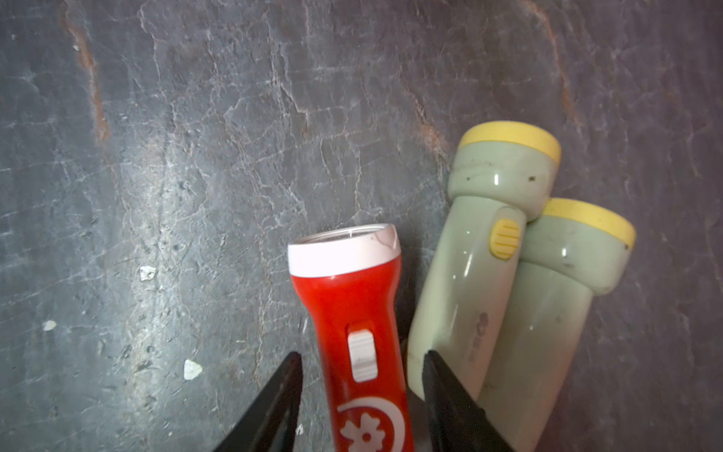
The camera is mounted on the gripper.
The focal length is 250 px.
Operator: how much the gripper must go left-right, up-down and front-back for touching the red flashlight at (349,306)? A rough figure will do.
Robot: 0 cm to the left, then 2 cm up, then 1 cm forward
